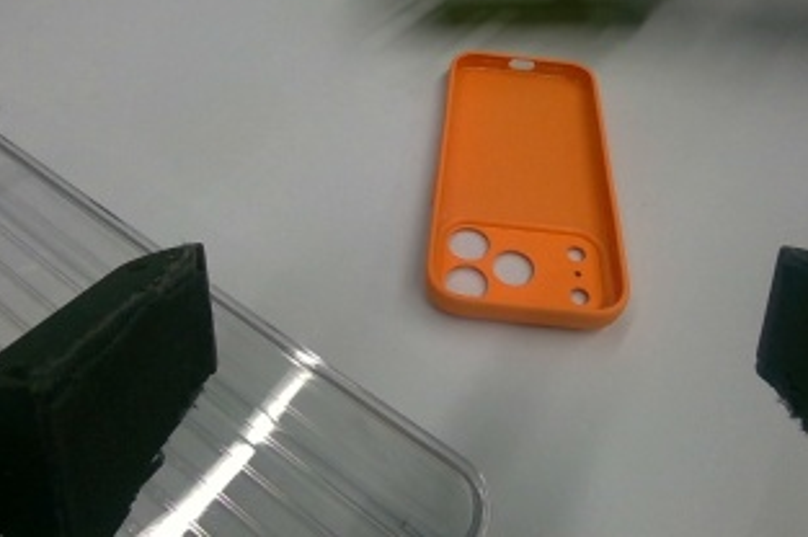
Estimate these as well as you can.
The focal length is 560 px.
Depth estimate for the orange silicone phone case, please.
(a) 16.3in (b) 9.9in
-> b
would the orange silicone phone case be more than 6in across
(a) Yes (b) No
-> b
